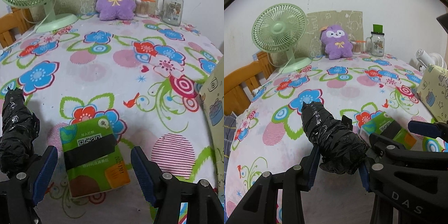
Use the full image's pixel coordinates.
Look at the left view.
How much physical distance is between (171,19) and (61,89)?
1.472 feet

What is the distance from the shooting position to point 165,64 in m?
0.23

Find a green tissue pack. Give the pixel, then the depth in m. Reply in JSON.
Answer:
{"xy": [92, 157], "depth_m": 0.113}

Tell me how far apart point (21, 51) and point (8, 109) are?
283mm

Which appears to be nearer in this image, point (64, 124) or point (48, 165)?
point (48, 165)

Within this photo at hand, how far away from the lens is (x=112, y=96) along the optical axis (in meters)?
0.19

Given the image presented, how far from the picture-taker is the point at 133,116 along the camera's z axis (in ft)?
0.56

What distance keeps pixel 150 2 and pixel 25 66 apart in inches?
17.98

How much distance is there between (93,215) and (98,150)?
0.07 metres

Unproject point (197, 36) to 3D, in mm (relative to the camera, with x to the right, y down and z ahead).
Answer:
(307, -258, 354)

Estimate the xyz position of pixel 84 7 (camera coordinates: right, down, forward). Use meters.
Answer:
(-0.100, -0.447, 0.451)

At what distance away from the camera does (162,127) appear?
0.16 metres

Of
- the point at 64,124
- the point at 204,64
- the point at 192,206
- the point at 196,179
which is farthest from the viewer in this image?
the point at 204,64

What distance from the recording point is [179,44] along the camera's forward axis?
29.5cm

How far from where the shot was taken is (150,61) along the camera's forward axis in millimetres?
239

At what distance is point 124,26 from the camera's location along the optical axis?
35.3cm

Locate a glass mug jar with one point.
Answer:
(172,7)

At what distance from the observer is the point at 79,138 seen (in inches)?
4.88

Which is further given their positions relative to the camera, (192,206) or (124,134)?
(124,134)
